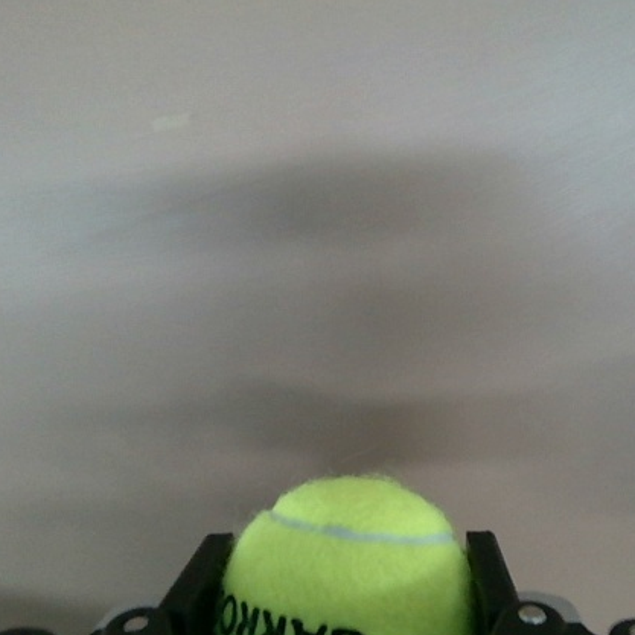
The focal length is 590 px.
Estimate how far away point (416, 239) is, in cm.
23.0
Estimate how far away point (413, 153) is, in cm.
22.2
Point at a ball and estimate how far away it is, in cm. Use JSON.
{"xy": [346, 602], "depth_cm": 11.8}
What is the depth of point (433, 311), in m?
0.24
